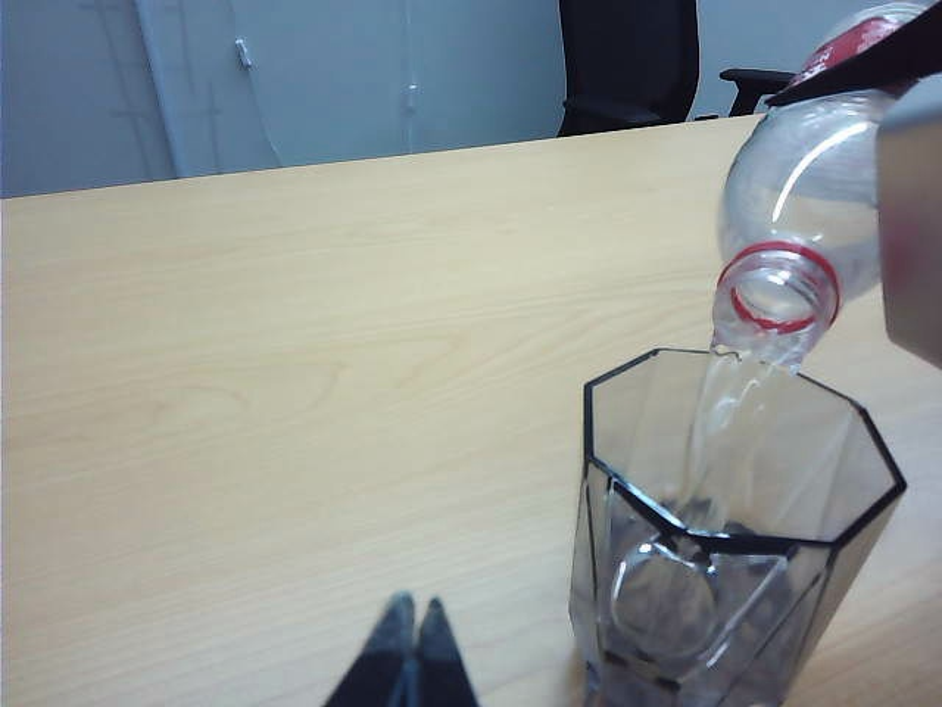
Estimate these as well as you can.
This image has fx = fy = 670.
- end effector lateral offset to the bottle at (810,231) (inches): 4.0 right
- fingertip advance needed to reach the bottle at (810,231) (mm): 122
